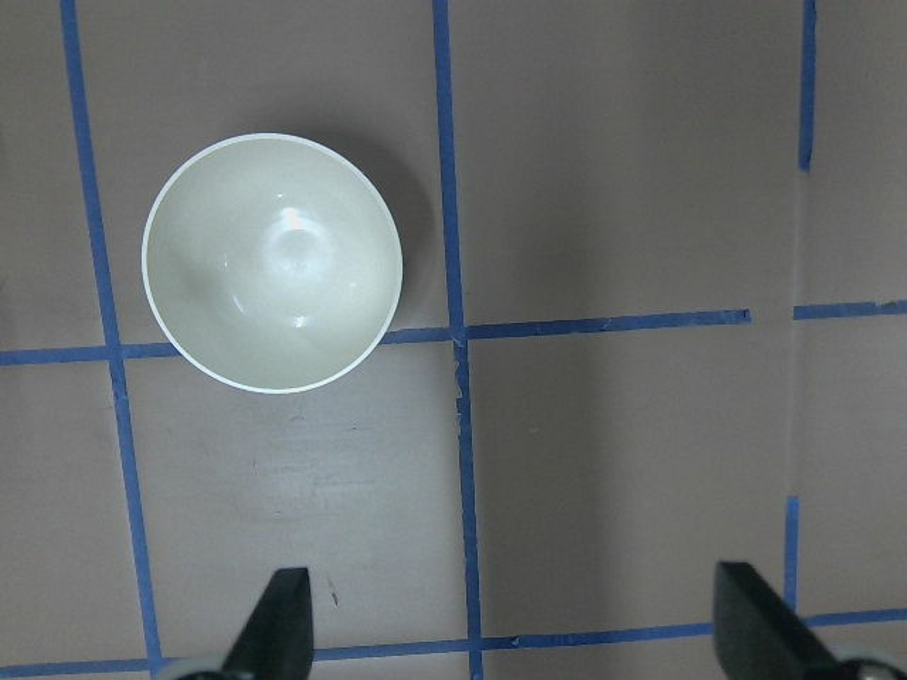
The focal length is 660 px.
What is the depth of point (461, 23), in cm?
43.1
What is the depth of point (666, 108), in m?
0.44
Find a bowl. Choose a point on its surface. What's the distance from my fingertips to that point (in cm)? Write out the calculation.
Where the fingertips would meet: pixel (508, 578), depth ≈ 16.0 cm
Bowl: pixel (272, 261), depth ≈ 45.0 cm
Forward = object depth - fingertip depth = 45.0 - 16.0 = 29.0 cm
Right of the fingertips ≈ -13.9 cm
Down from the fingertips ≈ -11.3 cm
Straight-line distance = √(forward² + right² + down²) = √(29.0² + (-13.9)² + (-11.3)²) = 34.1 cm
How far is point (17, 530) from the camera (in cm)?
47.7
